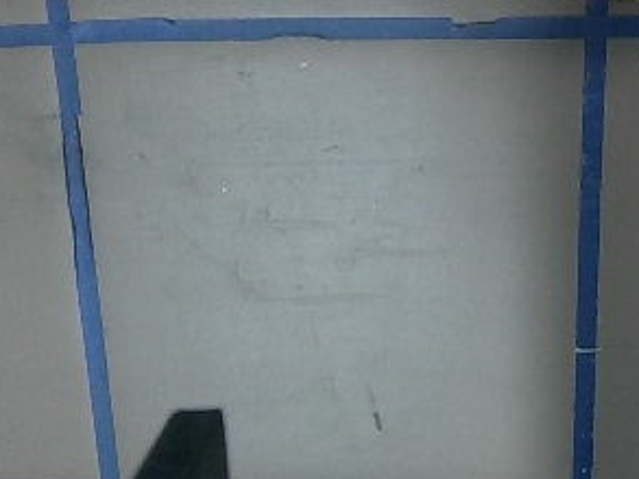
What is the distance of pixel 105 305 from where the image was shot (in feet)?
1.672

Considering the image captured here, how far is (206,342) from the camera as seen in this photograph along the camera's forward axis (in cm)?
50.8

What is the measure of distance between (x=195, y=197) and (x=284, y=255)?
49 millimetres

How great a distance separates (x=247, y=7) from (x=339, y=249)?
118 mm

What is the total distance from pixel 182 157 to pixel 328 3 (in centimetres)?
9.9

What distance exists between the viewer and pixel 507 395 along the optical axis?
1.616 feet

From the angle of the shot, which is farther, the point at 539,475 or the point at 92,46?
the point at 539,475

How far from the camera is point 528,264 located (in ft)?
1.545

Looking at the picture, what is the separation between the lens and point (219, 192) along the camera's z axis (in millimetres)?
484

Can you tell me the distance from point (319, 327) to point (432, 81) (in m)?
0.131

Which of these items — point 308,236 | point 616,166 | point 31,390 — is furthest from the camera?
point 31,390

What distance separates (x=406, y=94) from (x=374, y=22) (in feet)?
0.115

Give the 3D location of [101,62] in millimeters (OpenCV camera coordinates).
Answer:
(-97, -80, 473)

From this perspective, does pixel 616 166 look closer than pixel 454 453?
Yes

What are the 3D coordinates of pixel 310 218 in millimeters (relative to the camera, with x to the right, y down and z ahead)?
(-4, -10, 481)

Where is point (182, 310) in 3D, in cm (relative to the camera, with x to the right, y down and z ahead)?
(-6.5, 3.4, 50.5)

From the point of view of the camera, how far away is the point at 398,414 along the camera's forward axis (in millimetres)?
505

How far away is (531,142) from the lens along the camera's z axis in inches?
17.87

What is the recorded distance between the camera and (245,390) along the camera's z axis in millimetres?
513

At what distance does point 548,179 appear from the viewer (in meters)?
0.458

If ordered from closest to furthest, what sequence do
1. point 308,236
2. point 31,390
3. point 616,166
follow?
point 616,166 → point 308,236 → point 31,390

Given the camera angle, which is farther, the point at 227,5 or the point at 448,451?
the point at 448,451

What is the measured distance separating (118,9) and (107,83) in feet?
0.111
